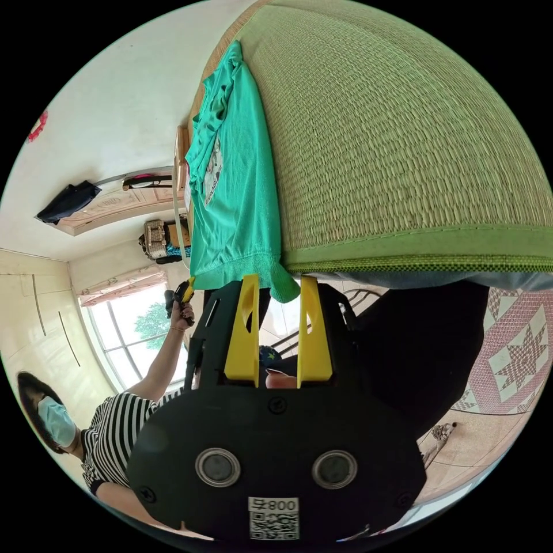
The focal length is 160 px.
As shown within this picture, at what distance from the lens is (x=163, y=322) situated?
3.03 meters

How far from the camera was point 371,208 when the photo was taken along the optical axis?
95mm

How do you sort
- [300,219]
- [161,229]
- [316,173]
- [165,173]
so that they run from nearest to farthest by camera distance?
[316,173] → [300,219] → [165,173] → [161,229]

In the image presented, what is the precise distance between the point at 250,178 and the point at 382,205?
19.1cm

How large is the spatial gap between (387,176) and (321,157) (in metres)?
0.07

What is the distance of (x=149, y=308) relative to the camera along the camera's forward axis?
2819 mm

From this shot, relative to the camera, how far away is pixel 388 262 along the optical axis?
0.09 meters

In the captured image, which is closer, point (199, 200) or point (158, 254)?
point (199, 200)

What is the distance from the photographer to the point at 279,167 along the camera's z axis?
167 millimetres

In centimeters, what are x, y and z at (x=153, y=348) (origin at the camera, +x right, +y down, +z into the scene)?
(-293.5, 160.0, 292.3)

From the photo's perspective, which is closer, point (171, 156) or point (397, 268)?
point (397, 268)

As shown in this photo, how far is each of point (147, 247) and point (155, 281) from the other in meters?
0.96

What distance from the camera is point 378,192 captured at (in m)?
0.09

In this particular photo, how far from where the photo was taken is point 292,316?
136.8 centimetres

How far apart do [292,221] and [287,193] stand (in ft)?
0.11

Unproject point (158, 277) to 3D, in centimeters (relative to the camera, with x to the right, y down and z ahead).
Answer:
(-246.3, -3.8, 277.3)

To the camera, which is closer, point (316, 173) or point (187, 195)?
point (316, 173)

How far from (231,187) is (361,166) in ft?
0.88

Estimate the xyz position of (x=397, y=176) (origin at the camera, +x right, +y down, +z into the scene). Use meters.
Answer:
(0.075, -0.065, 0.073)

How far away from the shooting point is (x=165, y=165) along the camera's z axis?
104.7 centimetres

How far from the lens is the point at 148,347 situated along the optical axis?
2.86 metres

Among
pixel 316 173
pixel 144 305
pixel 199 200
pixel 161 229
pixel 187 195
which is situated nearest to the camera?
pixel 316 173

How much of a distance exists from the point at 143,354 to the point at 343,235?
4.57 metres
